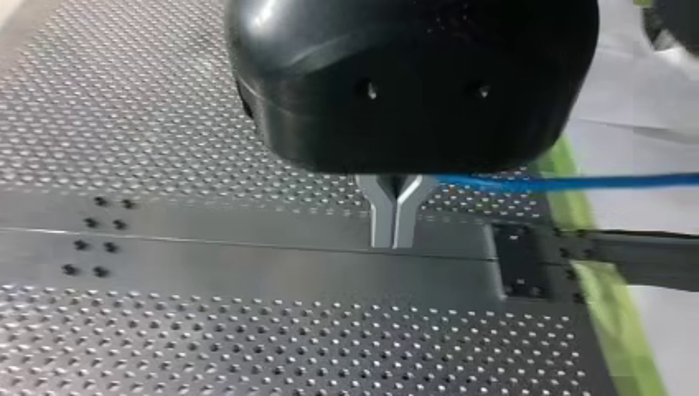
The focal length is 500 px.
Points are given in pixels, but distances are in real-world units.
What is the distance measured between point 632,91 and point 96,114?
0.81 meters

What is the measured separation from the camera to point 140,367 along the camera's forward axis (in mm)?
454

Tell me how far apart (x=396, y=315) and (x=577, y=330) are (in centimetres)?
18.9

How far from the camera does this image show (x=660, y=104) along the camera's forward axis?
31.74 inches

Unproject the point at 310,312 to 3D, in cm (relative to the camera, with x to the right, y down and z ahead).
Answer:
(-4.5, 9.9, 50.1)

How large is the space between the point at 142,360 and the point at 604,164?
61.7cm

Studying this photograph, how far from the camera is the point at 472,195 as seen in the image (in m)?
0.63

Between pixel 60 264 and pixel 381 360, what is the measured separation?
1.102ft

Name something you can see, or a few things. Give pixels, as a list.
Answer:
- blue cable [559, 180]

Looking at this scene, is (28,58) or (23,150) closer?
(23,150)

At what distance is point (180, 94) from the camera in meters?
0.70

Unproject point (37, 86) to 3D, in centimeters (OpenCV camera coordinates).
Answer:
(-42.9, -17.1, 67.8)

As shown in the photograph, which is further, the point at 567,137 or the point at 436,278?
the point at 567,137

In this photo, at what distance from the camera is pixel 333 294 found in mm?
517

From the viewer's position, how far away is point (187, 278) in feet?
1.68

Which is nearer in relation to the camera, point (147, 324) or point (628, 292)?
point (147, 324)

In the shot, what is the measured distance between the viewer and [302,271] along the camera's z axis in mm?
532

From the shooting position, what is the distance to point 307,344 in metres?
0.48
